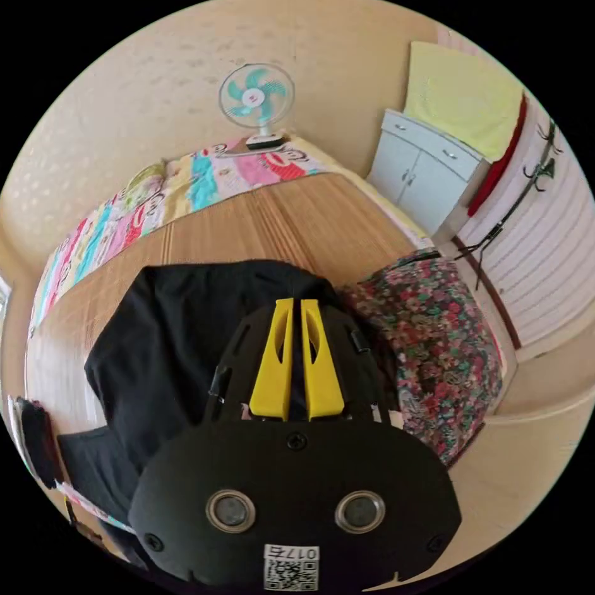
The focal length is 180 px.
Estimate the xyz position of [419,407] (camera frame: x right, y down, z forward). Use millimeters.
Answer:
(175, 154, 188)

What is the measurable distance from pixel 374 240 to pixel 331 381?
0.413 metres

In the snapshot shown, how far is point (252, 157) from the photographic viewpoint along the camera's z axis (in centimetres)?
63.7

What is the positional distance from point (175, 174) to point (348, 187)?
0.811 m

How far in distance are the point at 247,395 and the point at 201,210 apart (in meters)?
0.589

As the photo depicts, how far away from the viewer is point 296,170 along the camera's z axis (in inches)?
22.03

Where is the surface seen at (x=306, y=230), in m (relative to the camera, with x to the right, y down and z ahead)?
(0.020, -0.161, 0.415)

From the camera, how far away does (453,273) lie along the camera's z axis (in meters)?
0.312

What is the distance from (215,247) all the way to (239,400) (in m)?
0.420

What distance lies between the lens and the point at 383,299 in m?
0.296

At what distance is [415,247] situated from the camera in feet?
1.285

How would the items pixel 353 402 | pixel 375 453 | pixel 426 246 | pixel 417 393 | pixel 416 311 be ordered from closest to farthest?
pixel 375 453, pixel 353 402, pixel 417 393, pixel 416 311, pixel 426 246

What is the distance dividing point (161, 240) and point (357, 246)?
0.545 m

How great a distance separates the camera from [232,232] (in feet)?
1.383

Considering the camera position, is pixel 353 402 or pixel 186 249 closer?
pixel 353 402

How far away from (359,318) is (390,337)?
0.190 ft

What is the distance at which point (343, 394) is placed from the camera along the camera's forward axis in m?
0.062

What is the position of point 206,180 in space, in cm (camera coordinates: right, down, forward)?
(-36.4, -47.2, 57.4)

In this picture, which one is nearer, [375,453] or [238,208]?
[375,453]

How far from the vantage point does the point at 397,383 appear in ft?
0.721

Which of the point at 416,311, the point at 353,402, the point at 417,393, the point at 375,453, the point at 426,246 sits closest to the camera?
the point at 375,453

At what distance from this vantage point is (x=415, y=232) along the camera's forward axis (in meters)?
0.416

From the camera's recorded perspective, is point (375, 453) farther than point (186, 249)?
No
